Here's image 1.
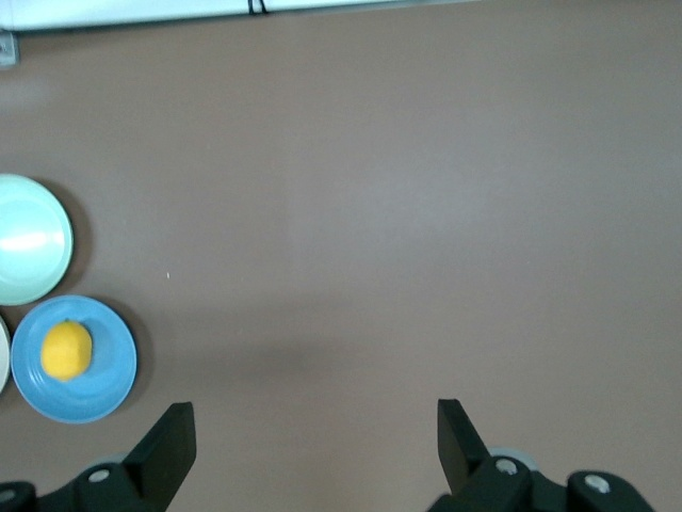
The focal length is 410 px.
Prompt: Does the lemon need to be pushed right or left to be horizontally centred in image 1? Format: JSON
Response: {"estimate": "right"}

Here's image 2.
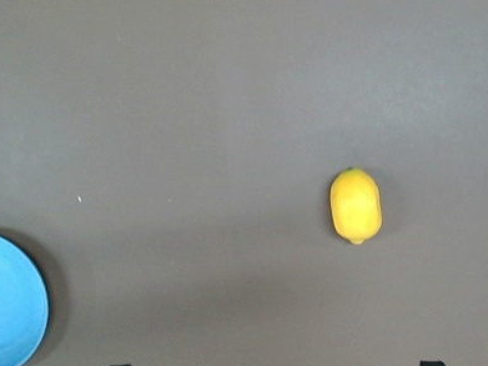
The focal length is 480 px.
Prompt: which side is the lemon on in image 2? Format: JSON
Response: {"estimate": "right"}

